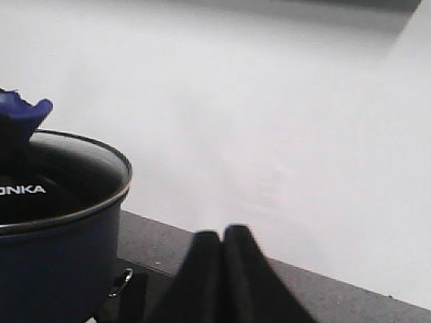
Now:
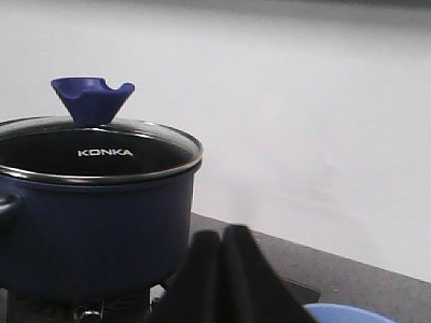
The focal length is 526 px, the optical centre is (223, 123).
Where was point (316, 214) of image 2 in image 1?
[263, 220]
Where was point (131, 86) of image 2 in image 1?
[50, 104]
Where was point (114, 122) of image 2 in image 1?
[28, 141]
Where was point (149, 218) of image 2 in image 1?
[63, 262]
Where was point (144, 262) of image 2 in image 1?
[60, 309]
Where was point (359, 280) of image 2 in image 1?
[304, 292]
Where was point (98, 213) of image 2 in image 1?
[1, 263]
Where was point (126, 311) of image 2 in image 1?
out of view
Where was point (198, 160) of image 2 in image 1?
[126, 189]
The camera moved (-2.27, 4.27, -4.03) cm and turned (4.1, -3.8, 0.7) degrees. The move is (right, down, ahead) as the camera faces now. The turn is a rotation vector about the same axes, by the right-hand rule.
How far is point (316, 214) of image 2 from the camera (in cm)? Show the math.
Same point in image 1: (263, 220)
Lens distortion: small
Corrected for the turn = (263, 220) rotated by (-4.1, 3.8, -0.7) degrees = (301, 260)
Disparity in y = 260 - 214 = 46 px
Pixels from centre = 260 - 123 = 137 px
Depth = (focal length * move down - pixels from centre * move ahead) / disparity = (526 * 4.27 - 137 * (-4.03)) / 46 = (2246.02 - (-552.11)) / 46 = 2798.13 / 46 = 60.8 cm
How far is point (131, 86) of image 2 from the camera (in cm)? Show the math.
Same point in image 1: (50, 104)
Lens distortion: small
Corrected for the turn = (50, 104) rotated by (-4.1, 3.8, -0.7) degrees = (88, 144)
Disparity in y = 144 - 86 = 58 px
Pixels from centre = 144 - 123 = 21 px
Depth = (focal length * move down - pixels from centre * move ahead) / disparity = (526 * 4.27 - 21 * (-4.03)) / 58 = (2246.02 - (-84.63)) / 58 = 2330.65 / 58 = 40.2 cm
